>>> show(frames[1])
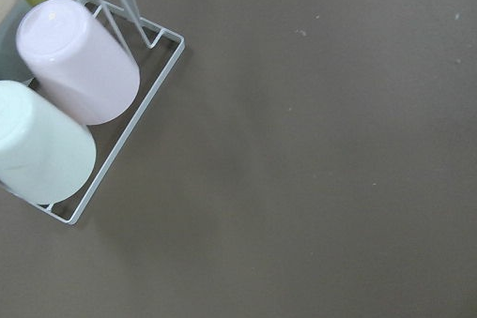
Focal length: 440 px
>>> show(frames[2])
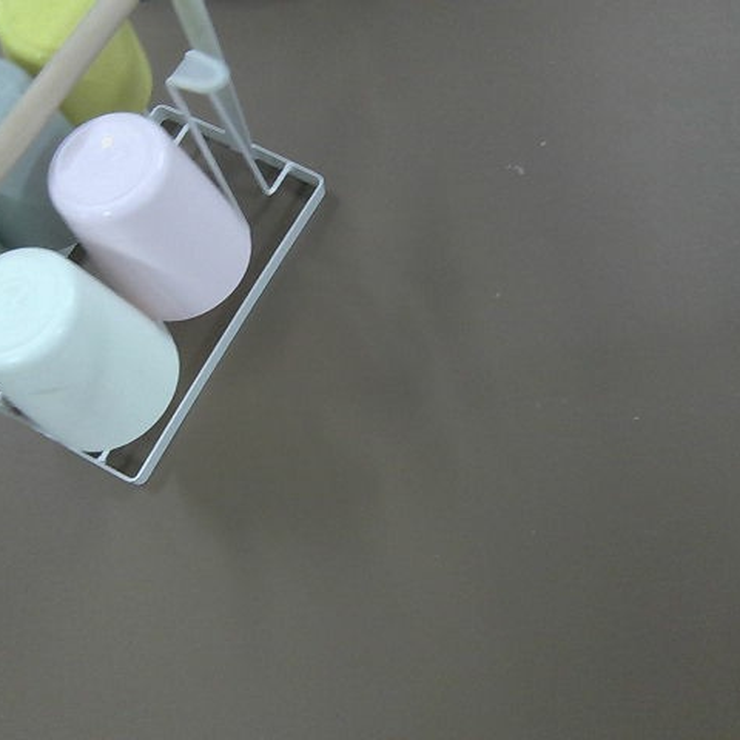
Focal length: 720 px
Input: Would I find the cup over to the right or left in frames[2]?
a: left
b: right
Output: a
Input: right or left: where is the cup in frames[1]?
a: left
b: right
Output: a
